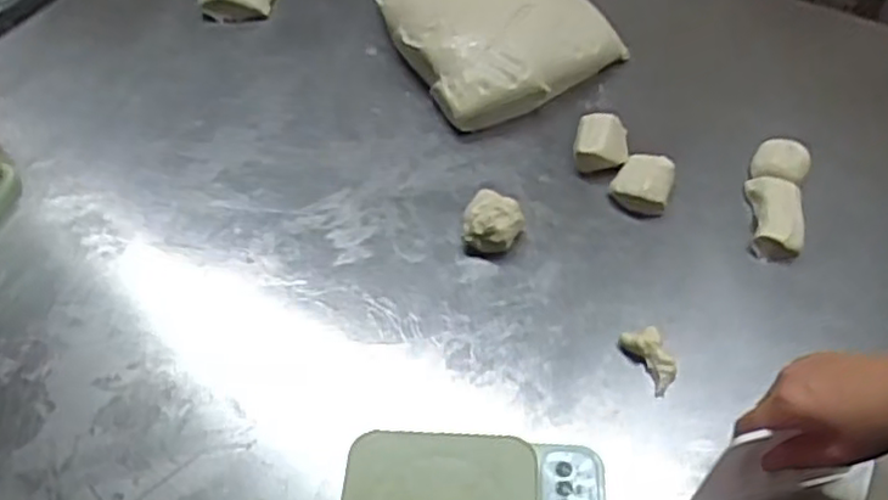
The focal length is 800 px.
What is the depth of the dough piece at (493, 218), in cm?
73.5
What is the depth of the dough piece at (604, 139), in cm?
81.0
